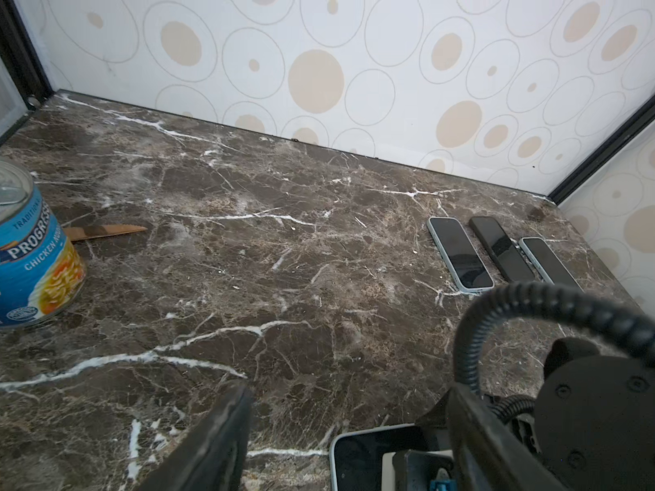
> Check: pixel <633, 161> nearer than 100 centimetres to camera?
yes
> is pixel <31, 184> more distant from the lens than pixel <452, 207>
no
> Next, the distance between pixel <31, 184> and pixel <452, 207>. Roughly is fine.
60 centimetres
